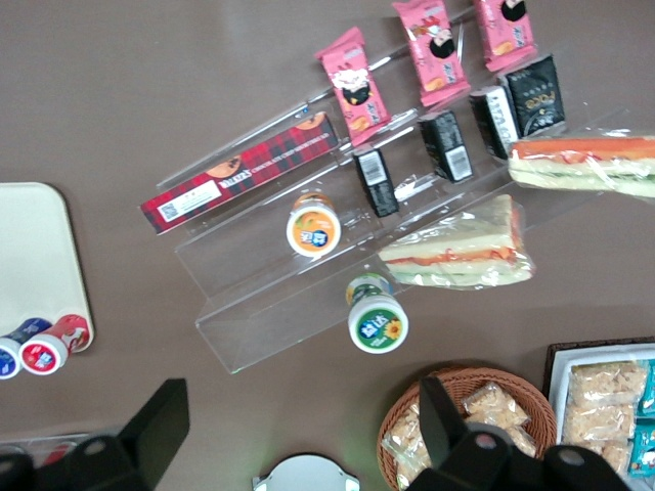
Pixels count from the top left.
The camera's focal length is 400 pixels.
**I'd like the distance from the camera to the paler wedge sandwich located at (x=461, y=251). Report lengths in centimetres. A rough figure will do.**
36 centimetres

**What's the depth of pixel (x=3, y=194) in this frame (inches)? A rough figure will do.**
21 inches

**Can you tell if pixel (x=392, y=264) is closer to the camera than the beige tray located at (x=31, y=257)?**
Yes

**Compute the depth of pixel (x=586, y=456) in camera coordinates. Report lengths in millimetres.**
88 millimetres

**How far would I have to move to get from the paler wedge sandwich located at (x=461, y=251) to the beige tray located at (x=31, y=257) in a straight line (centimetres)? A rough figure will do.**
60 centimetres

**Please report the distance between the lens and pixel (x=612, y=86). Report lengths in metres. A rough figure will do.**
0.53 metres

